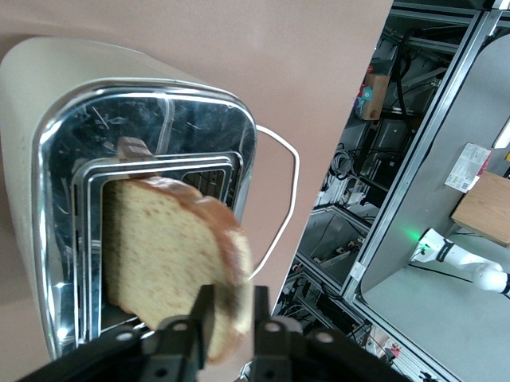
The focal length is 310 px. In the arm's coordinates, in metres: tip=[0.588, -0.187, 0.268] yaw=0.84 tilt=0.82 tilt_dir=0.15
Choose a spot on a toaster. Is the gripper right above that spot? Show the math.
Toaster: at (48, 159)
Where the gripper would land: (236, 304)
Gap right in the image ≈ -0.048 m
Gap up in the image ≈ 0.068 m
Image right, in the arm's axes = (cos(yaw), sin(yaw)) = (cos(0.84), sin(0.84)) = (0.667, 0.745)
Image up, in the arm's axes = (-sin(yaw), cos(yaw)) = (-0.745, 0.667)
Move = gap right · image right + gap up · image up = -0.048 · (0.667, 0.745) + 0.068 · (-0.745, 0.667) = (-0.083, 0.010) m
Goal = tip + move = (0.588, -0.187) + (-0.083, 0.010) = (0.505, -0.177) m
Length of the move = √((-0.083)² + 0.010²) = 0.084 m
Lined up (within 0.02 m)? 0.084 ≥ 0.02, so no
